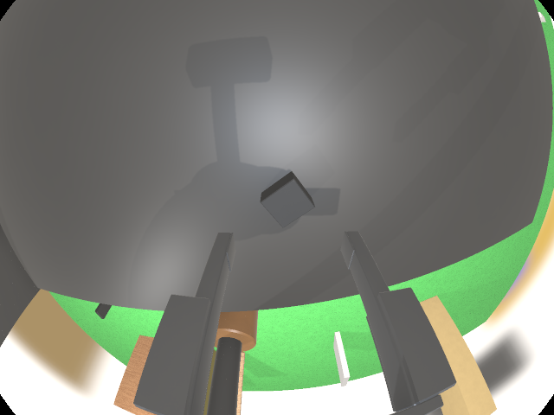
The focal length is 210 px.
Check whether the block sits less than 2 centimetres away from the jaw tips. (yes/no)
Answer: No.
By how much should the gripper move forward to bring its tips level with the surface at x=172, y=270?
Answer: Approx. 6 centimetres.
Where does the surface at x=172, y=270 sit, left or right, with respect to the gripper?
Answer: Left.
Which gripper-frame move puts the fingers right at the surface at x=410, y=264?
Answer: Right by 19 centimetres / down by 10 centimetres / forward by 6 centimetres.
